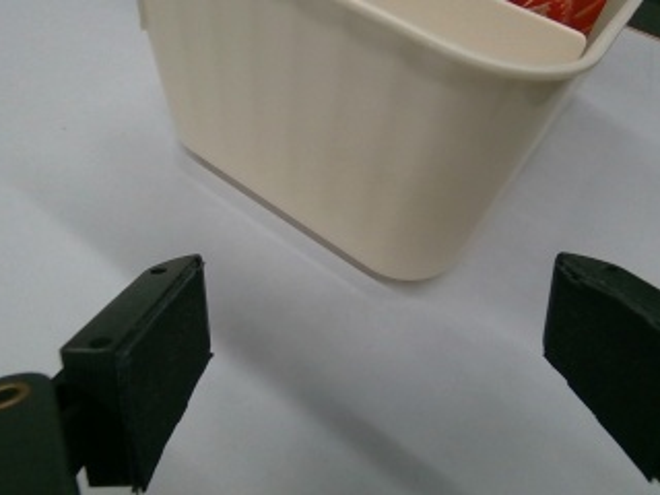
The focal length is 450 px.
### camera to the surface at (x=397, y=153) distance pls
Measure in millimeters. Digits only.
117

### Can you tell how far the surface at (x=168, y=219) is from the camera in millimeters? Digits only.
168

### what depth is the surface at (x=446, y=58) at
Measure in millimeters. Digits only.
92

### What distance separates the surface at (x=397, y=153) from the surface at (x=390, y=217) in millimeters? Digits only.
24

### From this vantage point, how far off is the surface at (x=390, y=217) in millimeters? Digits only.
135

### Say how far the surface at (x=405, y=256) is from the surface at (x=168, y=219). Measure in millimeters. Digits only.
89

